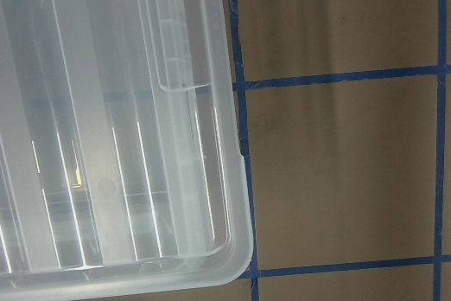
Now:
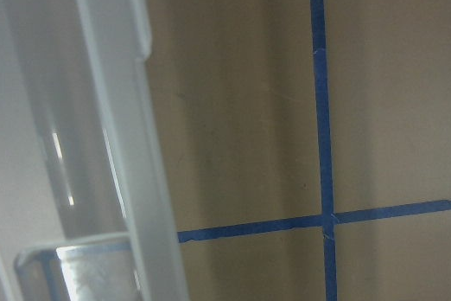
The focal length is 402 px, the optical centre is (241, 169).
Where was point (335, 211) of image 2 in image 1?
[447, 63]
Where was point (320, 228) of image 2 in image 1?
[436, 76]
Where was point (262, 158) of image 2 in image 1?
[398, 20]
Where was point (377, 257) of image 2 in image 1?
out of view
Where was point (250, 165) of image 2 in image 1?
[389, 25]
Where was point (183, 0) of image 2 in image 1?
out of view
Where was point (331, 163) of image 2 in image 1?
[446, 26]
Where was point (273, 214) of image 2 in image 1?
[403, 63]
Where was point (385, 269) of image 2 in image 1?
out of view
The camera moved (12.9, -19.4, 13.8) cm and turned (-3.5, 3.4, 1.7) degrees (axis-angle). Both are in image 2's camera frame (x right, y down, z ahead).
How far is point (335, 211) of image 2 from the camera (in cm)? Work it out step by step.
Match in image 1: (447, 63)
Lens distortion: small
Without the rotation = (447, 63) rotated by (3.5, -3.4, -1.7) degrees = (418, 34)
Disparity in y = 34 - 211 = -177 px
Pixels from centre = 34 - 169 = -135 px
Depth = (focal length × move down - pixels from centre × move ahead) / disparity = (402 × (-19.4) - (-135) × 13.8) / (-177) = (-7798.8 - (-1863)) / (-177) = -5935.8 / (-177) = 33.5 cm
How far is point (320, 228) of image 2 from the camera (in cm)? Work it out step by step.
Match in image 1: (436, 76)
Lens distortion: small
Without the rotation = (436, 76) rotated by (3.5, -3.4, -1.7) degrees = (407, 47)
Disparity in y = 47 - 228 = -181 px
Pixels from centre = 47 - 169 = -122 px
Depth = (focal length × move down - pixels from centre × move ahead) / disparity = (402 × (-19.4) - (-122) × 13.8) / (-181) = (-7798.8 - (-1683.6)) / (-181) = -6115.2 / (-181) = 33.8 cm
